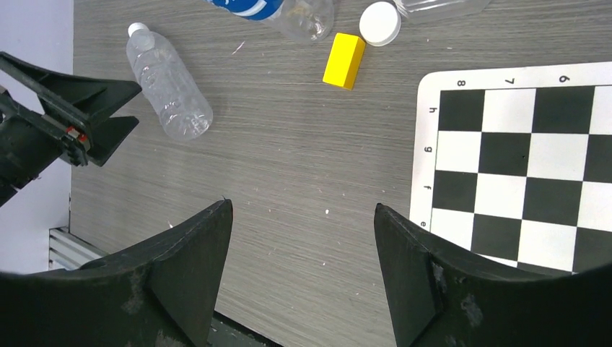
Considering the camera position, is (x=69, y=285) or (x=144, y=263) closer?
(x=69, y=285)

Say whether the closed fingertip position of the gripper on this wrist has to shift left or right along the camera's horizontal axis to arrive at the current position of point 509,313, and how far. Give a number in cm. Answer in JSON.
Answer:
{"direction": "right", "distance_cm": 3.7}

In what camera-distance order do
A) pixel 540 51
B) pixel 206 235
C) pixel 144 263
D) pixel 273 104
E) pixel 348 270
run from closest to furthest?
pixel 144 263 < pixel 206 235 < pixel 540 51 < pixel 348 270 < pixel 273 104

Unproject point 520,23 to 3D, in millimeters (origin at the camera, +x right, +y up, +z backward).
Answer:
(179, 127, -259)

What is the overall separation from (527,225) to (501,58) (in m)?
0.146

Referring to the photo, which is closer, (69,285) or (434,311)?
(69,285)

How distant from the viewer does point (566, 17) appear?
24.5 centimetres

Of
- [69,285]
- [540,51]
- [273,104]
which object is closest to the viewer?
[69,285]

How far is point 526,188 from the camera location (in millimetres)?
264

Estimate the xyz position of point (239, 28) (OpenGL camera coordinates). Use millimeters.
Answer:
(-89, 189, -403)

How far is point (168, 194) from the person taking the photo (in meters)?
0.493

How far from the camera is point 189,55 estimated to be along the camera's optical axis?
45.0cm

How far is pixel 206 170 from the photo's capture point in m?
0.448

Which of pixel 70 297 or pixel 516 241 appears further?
pixel 516 241

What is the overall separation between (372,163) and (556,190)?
0.158m

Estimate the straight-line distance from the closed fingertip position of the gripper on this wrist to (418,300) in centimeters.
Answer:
7.3

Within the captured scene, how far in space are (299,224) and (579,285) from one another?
1.130ft

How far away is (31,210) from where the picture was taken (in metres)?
0.652

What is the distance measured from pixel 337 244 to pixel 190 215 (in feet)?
0.788

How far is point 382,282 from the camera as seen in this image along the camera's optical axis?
33.2 cm

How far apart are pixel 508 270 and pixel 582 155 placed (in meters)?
0.244

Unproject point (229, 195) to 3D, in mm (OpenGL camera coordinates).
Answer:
(-107, -29, -430)

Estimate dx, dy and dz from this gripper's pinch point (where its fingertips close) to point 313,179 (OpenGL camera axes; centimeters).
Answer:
(1.0, 1.1, -21.5)

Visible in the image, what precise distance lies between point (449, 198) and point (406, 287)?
0.222m

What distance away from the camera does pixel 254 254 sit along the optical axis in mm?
416

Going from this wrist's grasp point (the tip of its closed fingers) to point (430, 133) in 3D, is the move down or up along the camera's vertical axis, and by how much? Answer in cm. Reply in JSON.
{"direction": "up", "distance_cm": 5.6}

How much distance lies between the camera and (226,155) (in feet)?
1.401
